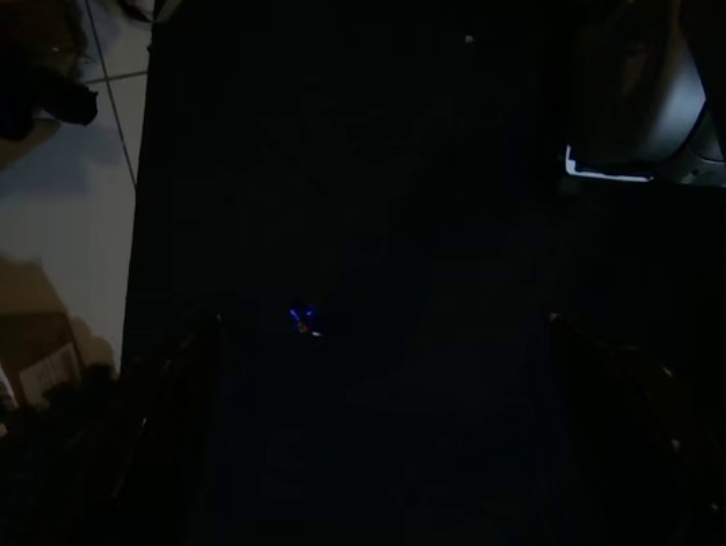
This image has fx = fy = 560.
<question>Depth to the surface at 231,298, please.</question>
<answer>Around 64.4 centimetres</answer>
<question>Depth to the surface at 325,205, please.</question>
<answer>Around 60.3 centimetres</answer>
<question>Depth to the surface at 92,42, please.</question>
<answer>Around 57.1 centimetres</answer>
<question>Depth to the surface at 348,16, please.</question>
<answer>Around 55.0 centimetres</answer>
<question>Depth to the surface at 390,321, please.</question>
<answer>Around 63.1 centimetres</answer>
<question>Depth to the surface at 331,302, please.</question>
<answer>Around 63.2 centimetres</answer>
